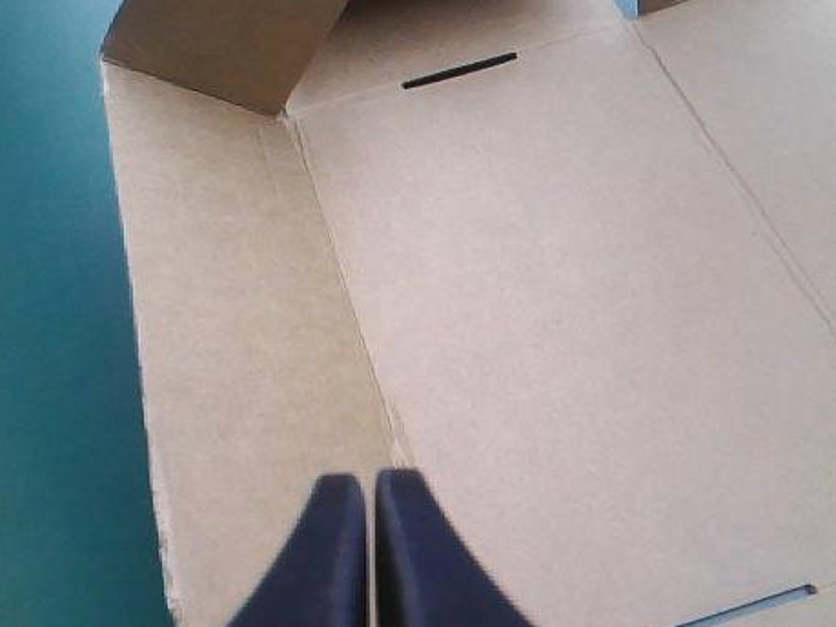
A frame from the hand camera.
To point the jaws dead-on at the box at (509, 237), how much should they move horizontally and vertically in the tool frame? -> right: 64 mm; down: 38 mm
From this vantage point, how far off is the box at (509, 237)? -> 381 mm
